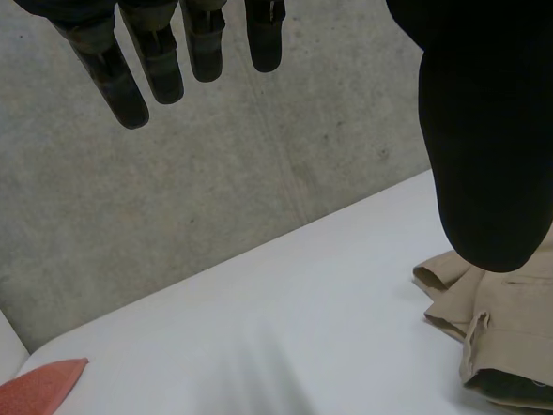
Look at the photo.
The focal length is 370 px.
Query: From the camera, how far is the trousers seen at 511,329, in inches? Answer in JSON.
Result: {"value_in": 10.7}
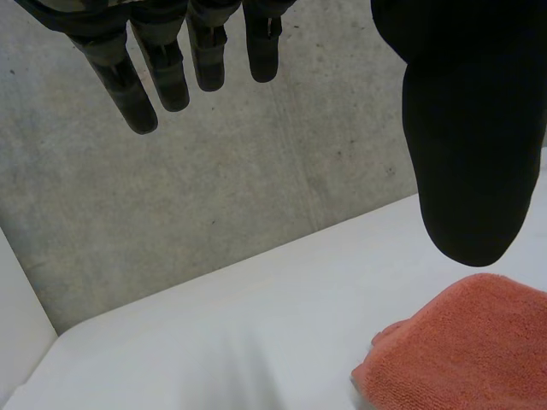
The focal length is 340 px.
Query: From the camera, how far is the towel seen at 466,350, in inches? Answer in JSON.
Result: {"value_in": 10.5}
